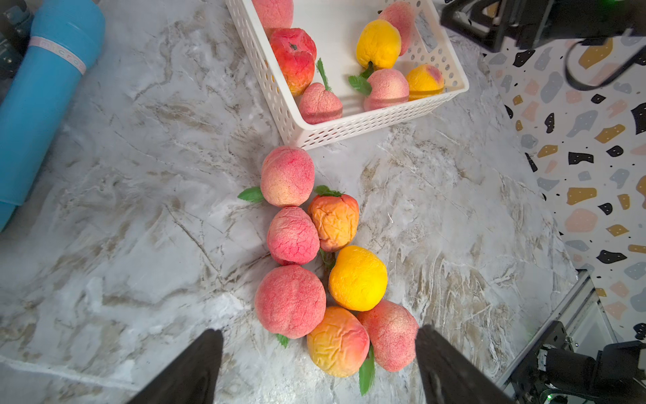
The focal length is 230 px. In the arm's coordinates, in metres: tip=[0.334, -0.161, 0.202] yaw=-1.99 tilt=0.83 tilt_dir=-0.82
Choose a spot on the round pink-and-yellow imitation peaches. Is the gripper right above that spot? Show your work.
Round pink-and-yellow imitation peaches: pixel (290, 300)
Going straight down, the gripper lands at: (262, 306)
Error right in the picture ~ 0.024 m
Error up in the picture ~ 0.005 m
Picture right, in the arm's axes = (cos(yaw), sin(yaw)) = (cos(-1.99), sin(-1.99)) = (-0.407, -0.913)
Picture up, in the arm's axes = (-sin(yaw), cos(yaw)) = (0.913, -0.407)
Move = error right * picture right + error up * picture up = 0.024 * (-0.407, -0.913) + 0.005 * (0.913, -0.407) = (-0.005, -0.024) m
Target = tip + move = (0.334, -0.161) + (-0.005, -0.024) = (0.329, -0.185) m
Distance to move = sqrt((-0.005)**2 + (-0.024)**2) = 0.025 m
Lined up (within 0.02 m)? 0.025 >= 0.02, so no
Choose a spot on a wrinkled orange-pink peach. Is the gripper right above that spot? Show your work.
Wrinkled orange-pink peach: pixel (336, 341)
Going straight down, the gripper lands at: (262, 306)
Error right in the picture ~ 0.075 m
Error up in the picture ~ -0.033 m
Picture right, in the arm's axes = (cos(yaw), sin(yaw)) = (cos(-1.99), sin(-1.99)) = (-0.407, -0.913)
Picture up, in the arm's axes = (-sin(yaw), cos(yaw)) = (0.913, -0.407)
Move = error right * picture right + error up * picture up = 0.075 * (-0.407, -0.913) + (-0.033) * (0.913, -0.407) = (-0.061, -0.055) m
Target = tip + move = (0.334, -0.161) + (-0.061, -0.055) = (0.273, -0.216) m
Distance to move = sqrt((-0.061)**2 + (-0.055)**2) = 0.082 m
Lined up (within 0.02 m)? 0.082 >= 0.02, so no
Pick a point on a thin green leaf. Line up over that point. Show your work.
Thin green leaf: pixel (367, 372)
Going straight down, the gripper lands at: (262, 306)
Error right in the picture ~ 0.123 m
Error up in the picture ~ -0.071 m
Picture right, in the arm's axes = (cos(yaw), sin(yaw)) = (cos(-1.99), sin(-1.99)) = (-0.407, -0.913)
Picture up, in the arm's axes = (-sin(yaw), cos(yaw)) = (0.913, -0.407)
Move = error right * picture right + error up * picture up = 0.123 * (-0.407, -0.913) + (-0.071) * (0.913, -0.407) = (-0.115, -0.083) m
Target = tip + move = (0.334, -0.161) + (-0.115, -0.083) = (0.219, -0.244) m
Distance to move = sqrt((-0.115)**2 + (-0.083)**2) = 0.142 m
Lined up to begin with (within 0.02 m)? 0.142 >= 0.02, so no
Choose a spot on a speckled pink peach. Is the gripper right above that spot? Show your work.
Speckled pink peach: pixel (388, 335)
Going straight down, the gripper lands at: (262, 306)
Error right in the picture ~ 0.133 m
Error up in the picture ~ -0.031 m
Picture right, in the arm's axes = (cos(yaw), sin(yaw)) = (cos(-1.99), sin(-1.99)) = (-0.407, -0.913)
Picture up, in the arm's axes = (-sin(yaw), cos(yaw)) = (0.913, -0.407)
Move = error right * picture right + error up * picture up = 0.133 * (-0.407, -0.913) + (-0.031) * (0.913, -0.407) = (-0.082, -0.109) m
Target = tip + move = (0.334, -0.161) + (-0.082, -0.109) = (0.252, -0.270) m
Distance to move = sqrt((-0.082)**2 + (-0.109)**2) = 0.136 m
Lined up (within 0.02 m)? 0.136 >= 0.02, so no
